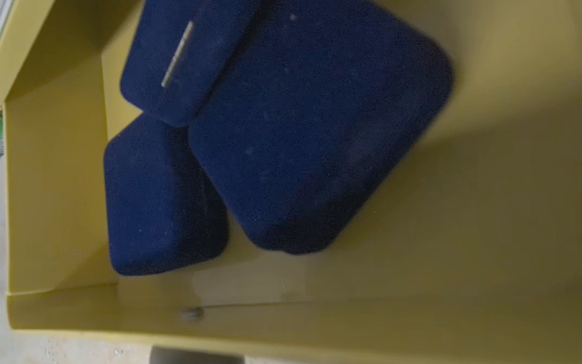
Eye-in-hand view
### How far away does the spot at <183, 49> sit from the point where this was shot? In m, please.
0.090 meters

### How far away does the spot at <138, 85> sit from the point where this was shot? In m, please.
0.099 meters

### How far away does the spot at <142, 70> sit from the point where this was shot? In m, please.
0.097 meters

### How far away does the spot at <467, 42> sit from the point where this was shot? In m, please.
0.084 meters

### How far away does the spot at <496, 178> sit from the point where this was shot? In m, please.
0.080 meters

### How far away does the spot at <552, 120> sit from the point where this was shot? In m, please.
0.073 meters

